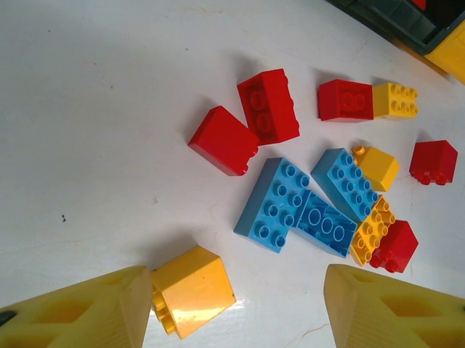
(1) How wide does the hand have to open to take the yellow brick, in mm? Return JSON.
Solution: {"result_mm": 45}
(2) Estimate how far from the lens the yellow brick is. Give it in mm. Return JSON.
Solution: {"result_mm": 158}
